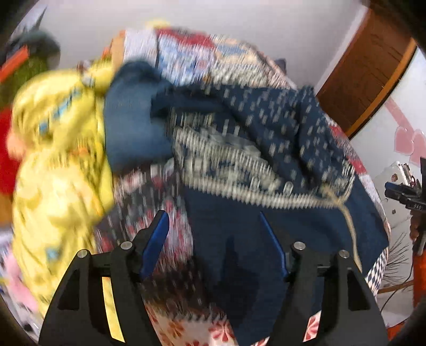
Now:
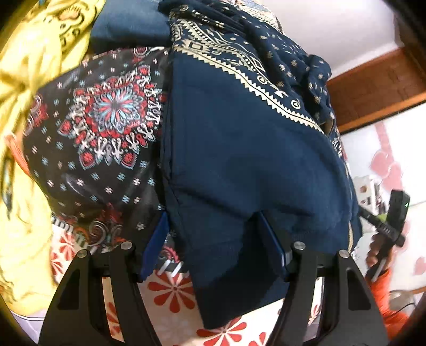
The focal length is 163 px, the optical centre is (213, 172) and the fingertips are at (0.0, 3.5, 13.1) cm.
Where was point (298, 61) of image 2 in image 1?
[287, 123]
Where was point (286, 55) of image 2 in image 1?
[275, 124]
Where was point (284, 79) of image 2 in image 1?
[276, 159]
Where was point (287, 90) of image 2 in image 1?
[280, 170]
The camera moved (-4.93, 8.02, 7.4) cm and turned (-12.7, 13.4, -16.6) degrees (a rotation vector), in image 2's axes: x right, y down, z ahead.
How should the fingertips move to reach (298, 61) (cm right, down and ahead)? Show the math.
Same point in image 1: (287, 123)
Lens distortion: too large to triangulate
Depth by eye ≈ 18.7 cm
Right of the camera ≈ 13.4 cm
Down from the camera ≈ -17.4 cm
Offset = (right, down, depth) - fingertips = (13.4, -17.4, 18.7) - (0.0, 3.5, 13.1) = (13.4, -20.9, 5.6) cm
Would the fingertips close on that exact spot? no
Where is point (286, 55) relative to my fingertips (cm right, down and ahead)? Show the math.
Same point in image 1: (275, 124)
Lens distortion: too large to triangulate
Depth by eye ≈ 18.9 cm
Right of the camera ≈ 11.6 cm
Down from the camera ≈ -18.3 cm
Offset = (right, down, depth) - fingertips = (11.6, -18.3, 18.9) - (0.0, 3.5, 13.1) = (11.6, -21.8, 5.8) cm
Would the fingertips close on that exact spot? no
